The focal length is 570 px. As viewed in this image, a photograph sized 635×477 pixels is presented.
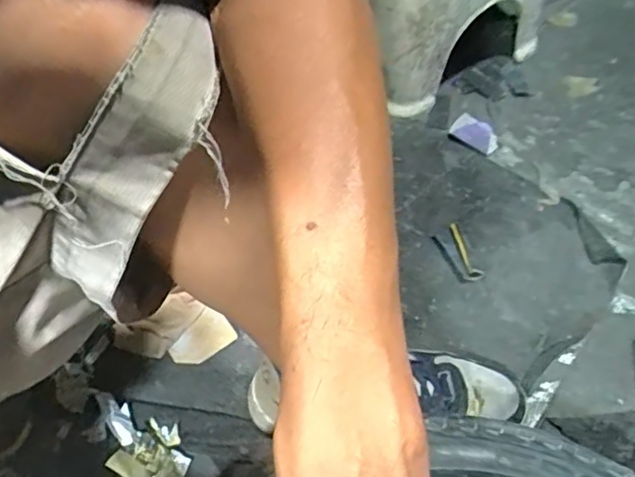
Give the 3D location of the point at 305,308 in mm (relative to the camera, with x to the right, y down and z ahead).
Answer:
(-4, 24, 199)

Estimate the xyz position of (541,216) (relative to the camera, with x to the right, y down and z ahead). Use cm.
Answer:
(28.9, -2.8, 73.3)

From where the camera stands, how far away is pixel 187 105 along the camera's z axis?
9.09 inches

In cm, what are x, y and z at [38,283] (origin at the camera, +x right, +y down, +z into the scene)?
(-14.2, 2.3, 28.9)

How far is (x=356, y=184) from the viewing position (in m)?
0.217

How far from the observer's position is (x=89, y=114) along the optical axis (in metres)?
0.227

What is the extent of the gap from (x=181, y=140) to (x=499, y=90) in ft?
2.393

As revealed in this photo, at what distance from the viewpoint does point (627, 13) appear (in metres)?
0.934

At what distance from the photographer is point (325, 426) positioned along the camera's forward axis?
0.622ft

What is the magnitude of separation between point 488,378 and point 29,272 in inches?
17.23

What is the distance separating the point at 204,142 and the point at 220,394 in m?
0.422

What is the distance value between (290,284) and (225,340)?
0.449m

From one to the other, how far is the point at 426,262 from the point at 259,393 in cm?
27.4

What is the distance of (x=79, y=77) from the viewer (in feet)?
0.712

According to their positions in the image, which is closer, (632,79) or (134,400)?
(134,400)

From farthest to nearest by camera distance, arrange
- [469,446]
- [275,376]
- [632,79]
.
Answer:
[632,79], [275,376], [469,446]

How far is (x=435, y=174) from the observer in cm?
77.3

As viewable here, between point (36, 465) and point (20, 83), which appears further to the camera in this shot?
point (36, 465)

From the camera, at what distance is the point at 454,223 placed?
716 millimetres

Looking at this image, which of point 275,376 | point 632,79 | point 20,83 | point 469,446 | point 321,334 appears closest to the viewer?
point 321,334

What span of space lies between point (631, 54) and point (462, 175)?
0.366 metres

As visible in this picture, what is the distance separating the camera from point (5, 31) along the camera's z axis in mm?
204

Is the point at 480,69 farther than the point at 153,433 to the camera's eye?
Yes
